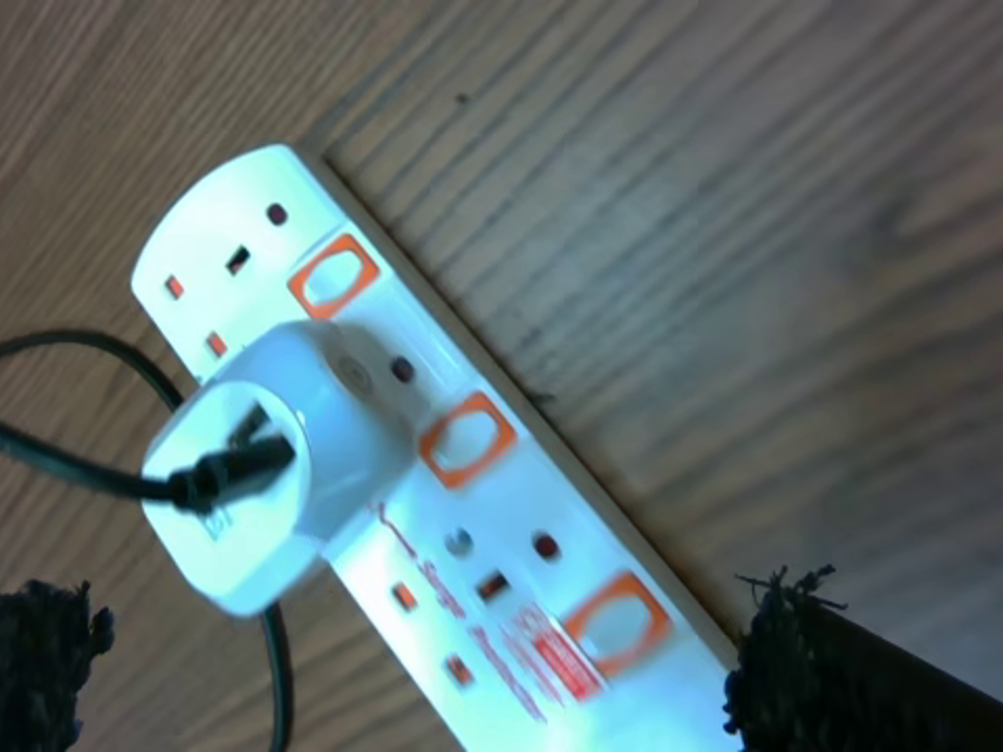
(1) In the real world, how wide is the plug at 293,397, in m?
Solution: 0.045 m
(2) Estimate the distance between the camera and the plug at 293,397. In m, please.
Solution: 0.142 m
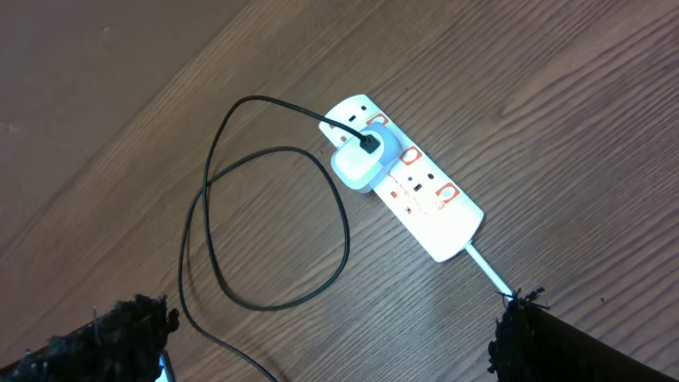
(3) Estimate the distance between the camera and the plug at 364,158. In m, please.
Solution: 0.337 m
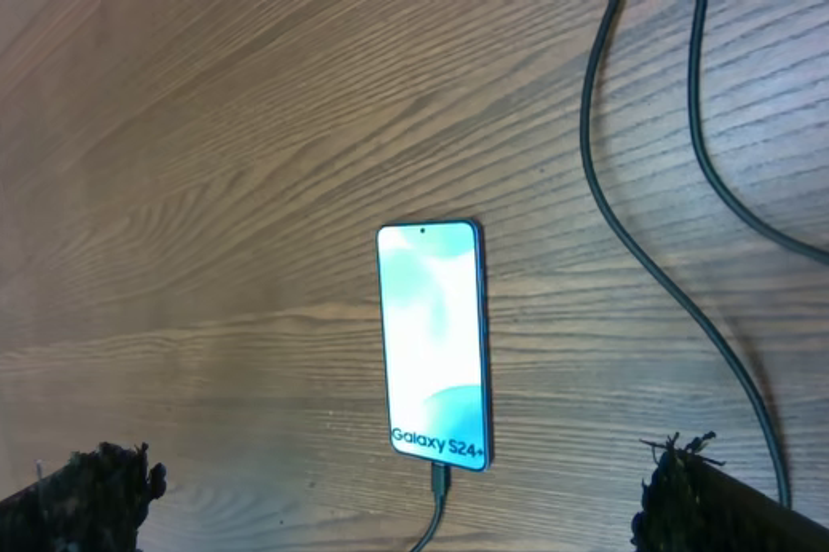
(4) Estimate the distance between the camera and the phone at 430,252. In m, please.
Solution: 0.326 m
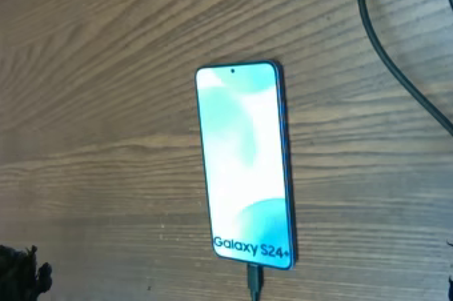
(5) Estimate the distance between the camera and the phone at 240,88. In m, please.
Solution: 0.326 m
